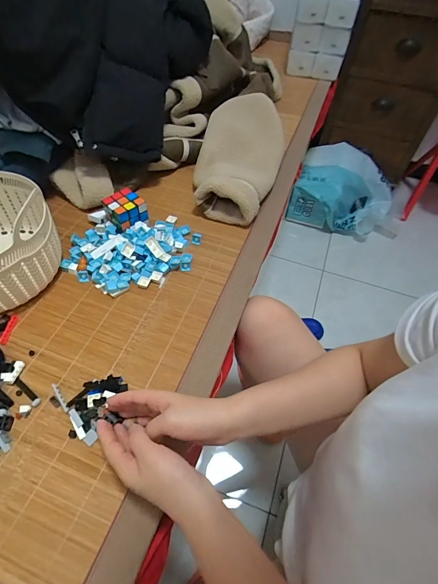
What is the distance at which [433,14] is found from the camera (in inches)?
39.73

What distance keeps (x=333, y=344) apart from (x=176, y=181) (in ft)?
2.382

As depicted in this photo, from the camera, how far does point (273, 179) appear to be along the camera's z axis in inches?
28.26

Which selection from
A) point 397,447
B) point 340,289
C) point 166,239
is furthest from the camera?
point 340,289

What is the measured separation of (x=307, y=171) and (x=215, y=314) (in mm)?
1020

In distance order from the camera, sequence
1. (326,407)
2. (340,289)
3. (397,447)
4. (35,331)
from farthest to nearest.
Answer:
1. (340,289)
2. (35,331)
3. (326,407)
4. (397,447)

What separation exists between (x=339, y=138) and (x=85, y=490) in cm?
146.7

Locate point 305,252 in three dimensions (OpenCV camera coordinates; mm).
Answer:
(350, -159, 1295)

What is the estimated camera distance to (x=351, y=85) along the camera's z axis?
1.180 m

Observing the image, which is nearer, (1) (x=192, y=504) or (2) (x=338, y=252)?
(1) (x=192, y=504)

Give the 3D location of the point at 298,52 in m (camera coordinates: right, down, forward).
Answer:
(0.271, -0.823, 1.092)

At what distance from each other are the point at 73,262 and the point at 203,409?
1.223 feet

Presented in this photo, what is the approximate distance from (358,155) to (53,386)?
1463 mm

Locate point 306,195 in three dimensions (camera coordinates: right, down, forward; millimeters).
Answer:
(346, -384, 1261)

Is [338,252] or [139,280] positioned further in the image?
[338,252]

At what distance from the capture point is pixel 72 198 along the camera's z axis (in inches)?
26.29

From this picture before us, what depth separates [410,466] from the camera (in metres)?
0.243

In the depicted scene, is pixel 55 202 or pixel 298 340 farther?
pixel 55 202

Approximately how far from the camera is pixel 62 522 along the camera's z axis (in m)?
0.355

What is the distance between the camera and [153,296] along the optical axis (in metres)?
0.539

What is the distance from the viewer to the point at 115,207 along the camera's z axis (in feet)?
1.949

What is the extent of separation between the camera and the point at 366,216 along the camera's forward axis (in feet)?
4.443

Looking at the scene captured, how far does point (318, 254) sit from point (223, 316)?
34.85 inches
